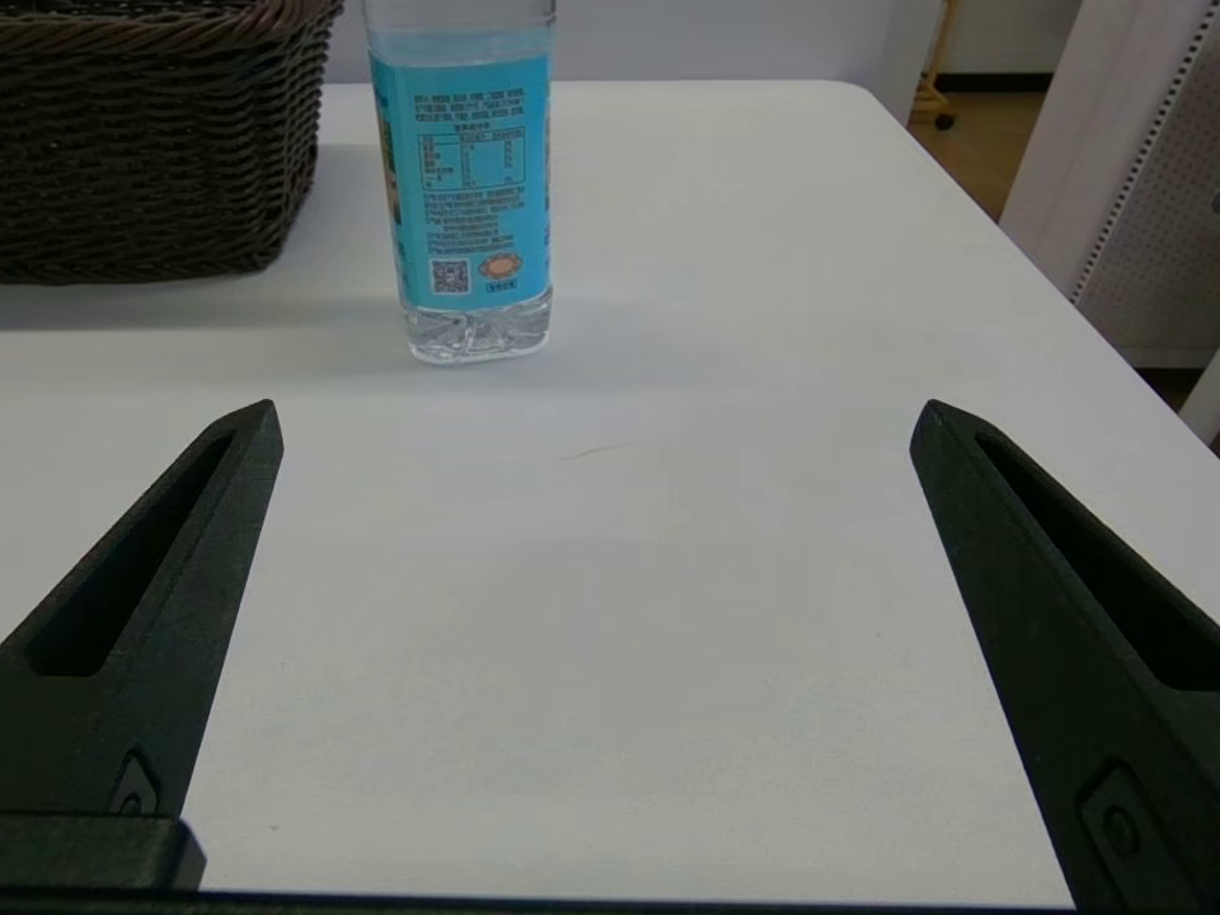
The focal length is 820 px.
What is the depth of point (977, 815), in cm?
16.3
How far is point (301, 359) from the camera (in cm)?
30.2
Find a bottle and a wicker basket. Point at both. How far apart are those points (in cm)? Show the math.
Bottle: pixel (465, 191), depth ≈ 25.2 cm
Wicker basket: pixel (9, 141), depth ≈ 29.7 cm
Difference in the image plane ≈ 17.3 cm
Depth difference = 29.7 - 25.2 = 4.5 cm
Straight-line distance = sqrt(difference in the image plane^2 + depth difference^2) = sqrt(17.3^2 + 4.5^2) = 17.9 cm
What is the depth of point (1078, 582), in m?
0.087
